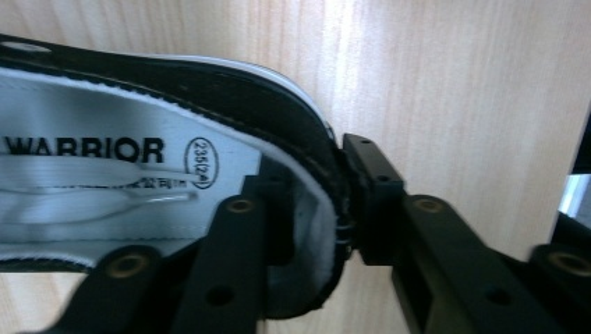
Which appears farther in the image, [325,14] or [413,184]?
[413,184]

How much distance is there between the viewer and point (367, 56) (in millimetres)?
120

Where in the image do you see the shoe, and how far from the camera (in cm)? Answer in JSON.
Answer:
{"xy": [209, 139], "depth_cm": 10.6}

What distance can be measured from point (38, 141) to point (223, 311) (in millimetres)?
96

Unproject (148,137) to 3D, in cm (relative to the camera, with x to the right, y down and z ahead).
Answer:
(-5.1, -1.0, 10.4)

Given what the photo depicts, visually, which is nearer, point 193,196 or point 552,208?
point 193,196

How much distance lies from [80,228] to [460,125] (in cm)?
16.4

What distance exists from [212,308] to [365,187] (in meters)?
0.051

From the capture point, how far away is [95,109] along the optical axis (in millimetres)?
99

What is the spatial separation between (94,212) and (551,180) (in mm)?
208

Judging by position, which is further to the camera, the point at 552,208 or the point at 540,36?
the point at 552,208

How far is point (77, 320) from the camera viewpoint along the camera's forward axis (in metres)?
0.048

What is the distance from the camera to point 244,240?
65mm

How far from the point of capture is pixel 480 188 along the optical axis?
0.147 m

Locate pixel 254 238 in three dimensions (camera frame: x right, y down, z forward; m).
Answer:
(-0.009, 0.016, 0.066)

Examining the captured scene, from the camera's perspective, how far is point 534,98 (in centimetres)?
13.4

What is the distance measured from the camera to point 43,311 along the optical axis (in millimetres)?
146

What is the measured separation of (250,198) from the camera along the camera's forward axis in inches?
3.13
